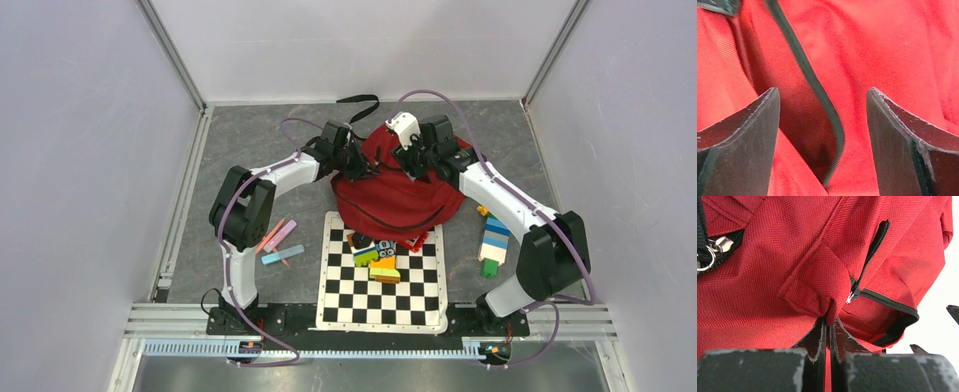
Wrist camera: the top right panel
The black zipper track seen at (x=803, y=62) lies ahead of the gripper tips, along the gripper axis, by 47 millimetres.
Lining my fingers up with the black zipper track seen at (x=803, y=62) takes a sideways move of 16 millimetres left.
